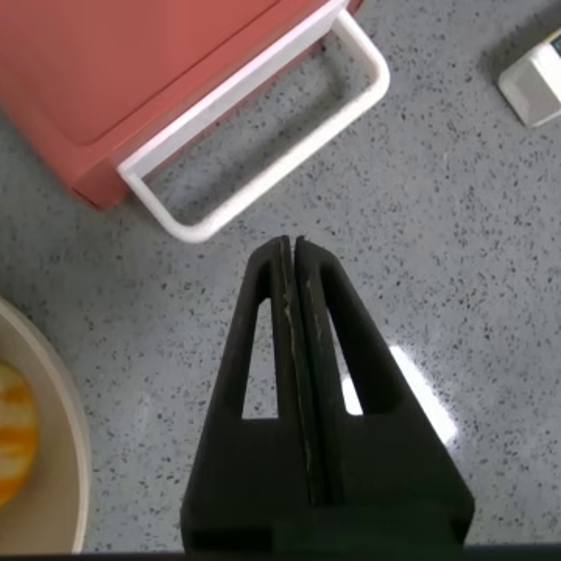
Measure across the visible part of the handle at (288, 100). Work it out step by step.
Real size ~ 14.7 cm
Endpoints: (152, 210), (368, 37)
Apparent size = sqrt((368 - 152)**2 + (210 - 37)**2) = 277 px
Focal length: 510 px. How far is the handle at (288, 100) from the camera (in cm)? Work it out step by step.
Distance from the camera = focal length * real size / apparent size = 510 * 14.7 / 277 = 27.1 cm
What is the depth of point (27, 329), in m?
0.200
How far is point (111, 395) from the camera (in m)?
0.296
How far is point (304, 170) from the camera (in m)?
0.308
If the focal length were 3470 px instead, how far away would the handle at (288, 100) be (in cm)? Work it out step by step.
Distance from the camera = focal length * real size / apparent size = 3470 * 14.7 / 277 = 184.1 cm
